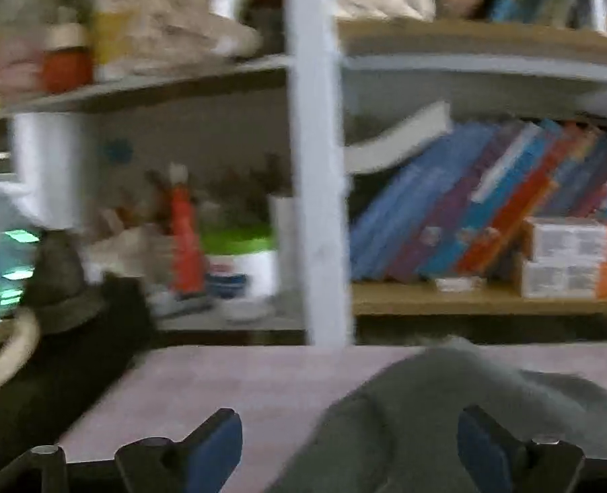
[INFO] the spot at pixel 90,124 compared to the spot at pixel 431,187, nearer: The spot at pixel 431,187.
[INFO] the spot at pixel 476,60 compared to the spot at pixel 168,430, nearer: The spot at pixel 168,430.
[INFO] the spot at pixel 312,404 compared to the spot at pixel 487,61, nearer: The spot at pixel 312,404.
[INFO] viewer distance to the spot at pixel 52,332: 44 centimeters.
[INFO] 3D distance between the spot at pixel 312,404 and the spot at pixel 52,332: 26 centimeters.
[INFO] the spot at pixel 90,124 → the spot at pixel 431,187 length: 56 centimeters.
